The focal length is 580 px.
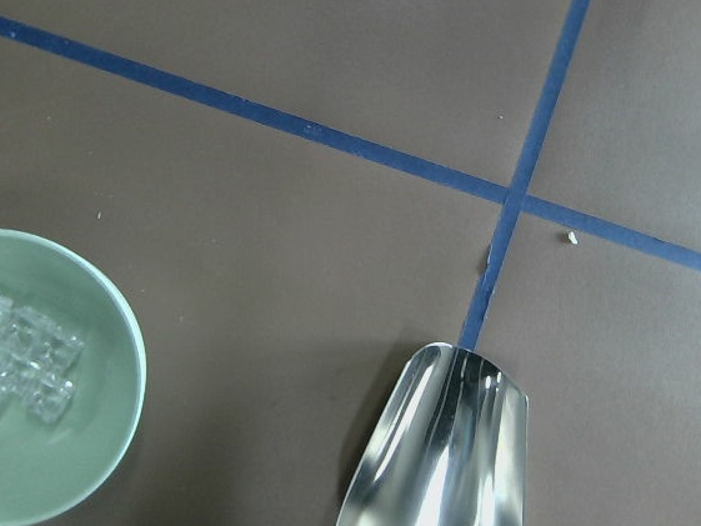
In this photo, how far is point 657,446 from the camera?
343 mm

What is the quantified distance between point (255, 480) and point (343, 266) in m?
0.128

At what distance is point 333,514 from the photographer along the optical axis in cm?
32.7

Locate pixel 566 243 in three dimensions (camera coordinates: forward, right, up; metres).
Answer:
(0.332, 0.123, 0.011)

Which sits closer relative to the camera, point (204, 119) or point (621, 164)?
point (204, 119)

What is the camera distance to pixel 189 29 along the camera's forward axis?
30.8cm

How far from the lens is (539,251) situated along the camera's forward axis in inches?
13.04

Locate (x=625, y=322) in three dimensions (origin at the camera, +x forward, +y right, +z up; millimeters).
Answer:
(338, 158, -34)

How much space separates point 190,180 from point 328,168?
2.97 inches

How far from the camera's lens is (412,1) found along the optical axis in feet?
1.045

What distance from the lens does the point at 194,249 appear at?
12.37 inches

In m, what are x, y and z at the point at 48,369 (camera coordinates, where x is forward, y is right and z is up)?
(0.303, -0.160, -0.056)

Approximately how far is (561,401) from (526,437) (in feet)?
0.095

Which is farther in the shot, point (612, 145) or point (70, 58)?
point (612, 145)

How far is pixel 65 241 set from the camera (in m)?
0.308

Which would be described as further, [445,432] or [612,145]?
[612,145]

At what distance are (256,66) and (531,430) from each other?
0.840 feet

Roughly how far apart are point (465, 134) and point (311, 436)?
19.0cm

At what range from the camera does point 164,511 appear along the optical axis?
1.046 ft

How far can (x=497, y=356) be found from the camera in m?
0.332

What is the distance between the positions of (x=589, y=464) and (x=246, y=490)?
0.642 ft
